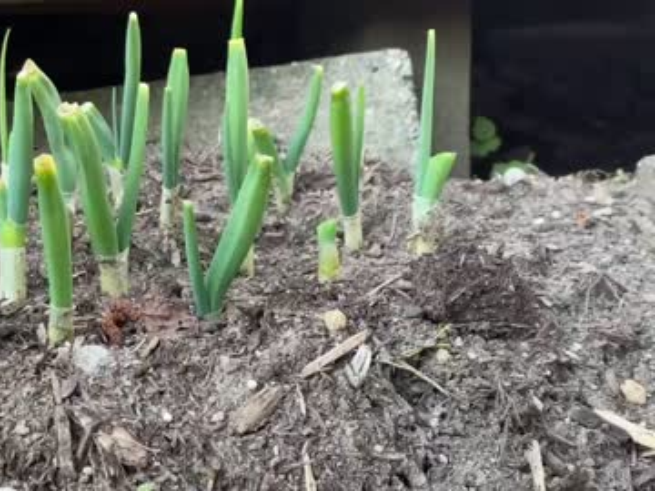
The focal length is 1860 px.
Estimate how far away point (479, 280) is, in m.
0.97
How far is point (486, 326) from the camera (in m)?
0.95
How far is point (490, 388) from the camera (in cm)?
92.2
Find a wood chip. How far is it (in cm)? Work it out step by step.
Pixel: (62, 431)
Edge pixels: (53, 371), (70, 477)
Size in pixels = √((70 - 53)² + (477 - 371)²) = 107 px
Physical size ≈ 5.0 cm
Depth = focal length · physical size / size in pixels = 1860 · 5.0 / 107 = 86.9 cm
